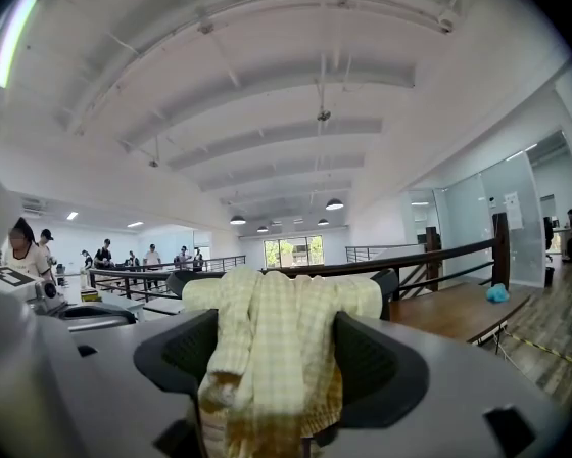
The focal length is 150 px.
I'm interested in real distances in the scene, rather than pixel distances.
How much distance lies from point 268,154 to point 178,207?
315.0 cm

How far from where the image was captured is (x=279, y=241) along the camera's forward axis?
6.663 meters

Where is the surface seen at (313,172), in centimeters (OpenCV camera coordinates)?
(85.9, -178.8, 471.7)

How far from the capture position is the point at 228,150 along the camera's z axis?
3490 mm

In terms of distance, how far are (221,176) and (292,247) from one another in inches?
158.97

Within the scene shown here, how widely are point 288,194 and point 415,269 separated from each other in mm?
4693

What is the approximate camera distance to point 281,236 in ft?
21.742

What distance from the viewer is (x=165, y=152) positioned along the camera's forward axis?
121.09 inches

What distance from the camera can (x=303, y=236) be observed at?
263.56 inches

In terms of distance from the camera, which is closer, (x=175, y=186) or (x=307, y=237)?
(x=175, y=186)

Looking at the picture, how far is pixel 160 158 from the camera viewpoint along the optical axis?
3.230 metres

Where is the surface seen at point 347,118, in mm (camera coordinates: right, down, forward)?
(1355, -2402, 2864)

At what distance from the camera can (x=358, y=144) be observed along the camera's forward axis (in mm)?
3752

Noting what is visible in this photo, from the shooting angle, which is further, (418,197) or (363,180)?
(363,180)

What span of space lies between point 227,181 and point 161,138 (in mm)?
2492

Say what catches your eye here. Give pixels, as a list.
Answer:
- garment (275, 347)

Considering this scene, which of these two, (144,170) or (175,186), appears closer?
(144,170)

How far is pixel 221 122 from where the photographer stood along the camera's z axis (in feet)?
8.740
